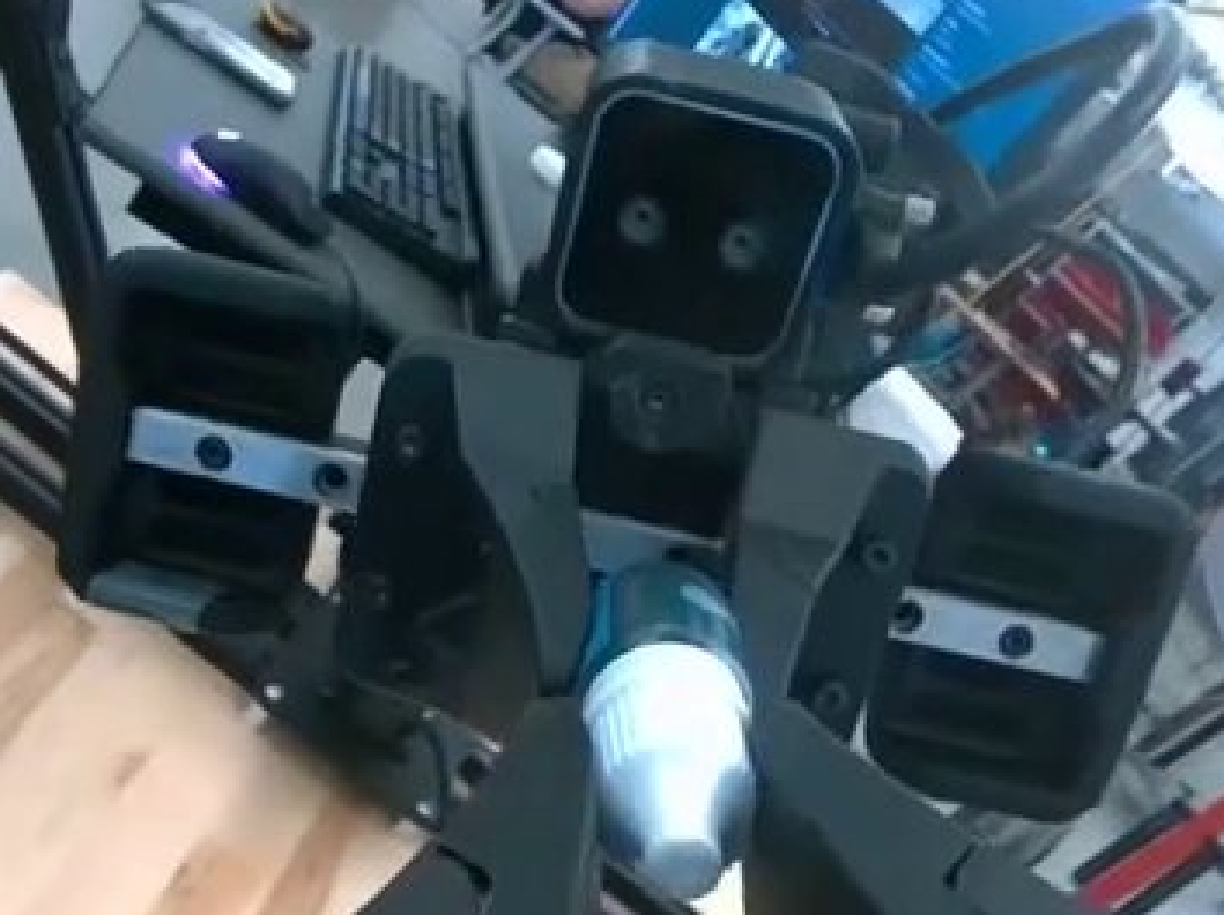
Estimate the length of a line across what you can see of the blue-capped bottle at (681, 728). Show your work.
Physical span ≈ 1.3 cm
Edge pixels: (591, 733), (747, 726)
Span in the image = √((747 - 591)² + (733 - 726)²) = 156 px
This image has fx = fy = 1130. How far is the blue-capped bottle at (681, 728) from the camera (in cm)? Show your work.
Depth = focal length · physical span / span in the image = 1130 · 1.3 / 156 = 9.4 cm
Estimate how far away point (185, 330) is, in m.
0.188
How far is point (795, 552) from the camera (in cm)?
15.9
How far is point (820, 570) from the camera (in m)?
0.157
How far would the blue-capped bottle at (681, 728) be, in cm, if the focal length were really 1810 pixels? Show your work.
Depth = focal length · physical span / span in the image = 1810 · 1.3 / 156 = 15.1 cm
